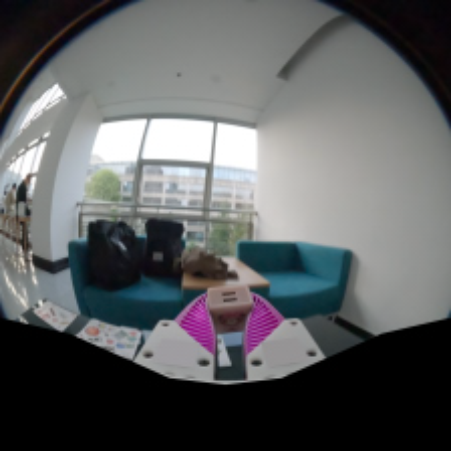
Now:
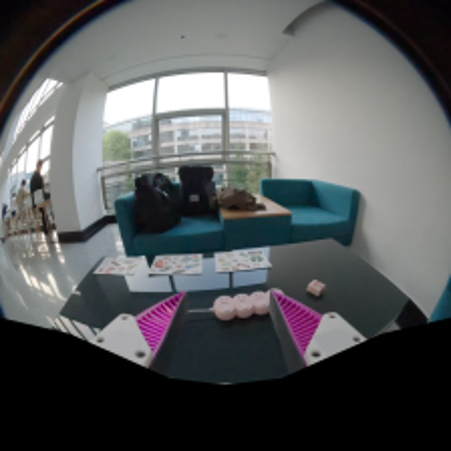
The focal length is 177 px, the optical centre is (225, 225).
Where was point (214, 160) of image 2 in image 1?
[194, 216]
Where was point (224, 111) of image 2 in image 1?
[208, 166]
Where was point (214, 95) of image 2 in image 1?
[201, 147]
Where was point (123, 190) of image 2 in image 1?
hidden
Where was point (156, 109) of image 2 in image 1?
[142, 154]
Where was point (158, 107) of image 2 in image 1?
[144, 152]
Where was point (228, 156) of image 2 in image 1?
[208, 213]
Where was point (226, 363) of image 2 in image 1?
out of view
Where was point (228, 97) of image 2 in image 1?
[214, 150]
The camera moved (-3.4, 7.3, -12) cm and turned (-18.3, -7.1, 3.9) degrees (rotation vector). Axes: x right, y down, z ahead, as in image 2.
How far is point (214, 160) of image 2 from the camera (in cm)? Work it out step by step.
Match in image 1: (194, 216)
Lens distortion: small
Corrected for the turn = (194, 216) rotated by (18.3, 7.1, -3.9) degrees = (212, 158)
Shift in x = 212 - 214 = -2 px, too small to triangulate
Depth by eye ≈ 298.1 cm
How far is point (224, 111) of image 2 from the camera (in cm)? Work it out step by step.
Match in image 1: (208, 166)
Lens distortion: too large to triangulate
Depth by eye ≈ 274.8 cm
